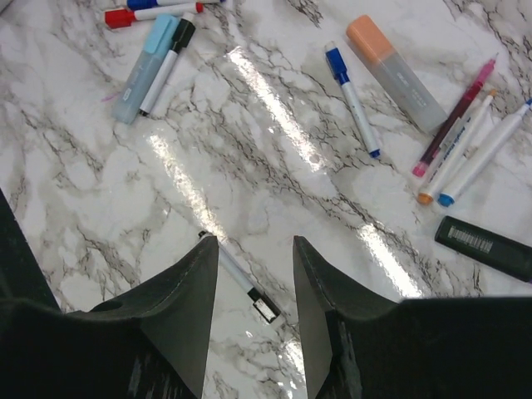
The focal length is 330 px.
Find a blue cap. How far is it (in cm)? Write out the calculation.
Pixel: (335, 60)
Opposite edges: (330, 50), (345, 83)
Apparent span = √((345 - 330)² + (83 - 50)²) = 36 px
Physical span ≈ 3.2 cm
Distance = focal length · physical span / apparent span = 330 · 3.2 / 36 = 29.3 cm
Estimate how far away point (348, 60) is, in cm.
30.1
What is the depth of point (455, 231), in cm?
26.4
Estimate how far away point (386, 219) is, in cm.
28.6
